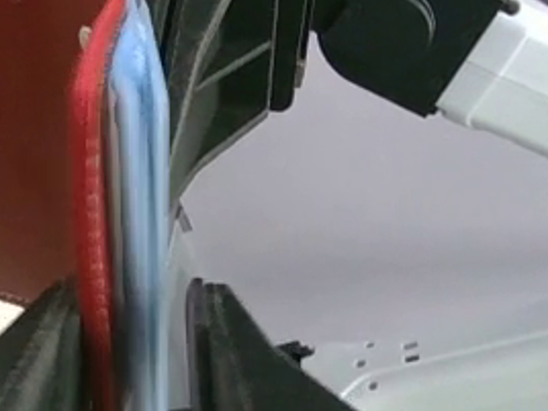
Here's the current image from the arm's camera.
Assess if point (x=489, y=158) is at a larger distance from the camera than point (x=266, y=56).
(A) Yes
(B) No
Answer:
A
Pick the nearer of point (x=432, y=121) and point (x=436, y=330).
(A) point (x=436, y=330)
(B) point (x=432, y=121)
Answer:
A
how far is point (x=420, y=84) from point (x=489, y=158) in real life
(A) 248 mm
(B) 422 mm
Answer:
B
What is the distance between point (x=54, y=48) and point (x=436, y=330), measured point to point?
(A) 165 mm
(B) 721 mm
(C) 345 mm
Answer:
C
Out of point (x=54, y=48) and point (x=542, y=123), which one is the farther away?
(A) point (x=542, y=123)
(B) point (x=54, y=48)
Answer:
A
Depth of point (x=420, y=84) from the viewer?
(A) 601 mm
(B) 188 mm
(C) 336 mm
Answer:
C
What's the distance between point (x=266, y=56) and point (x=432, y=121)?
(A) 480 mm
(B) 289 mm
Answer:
A
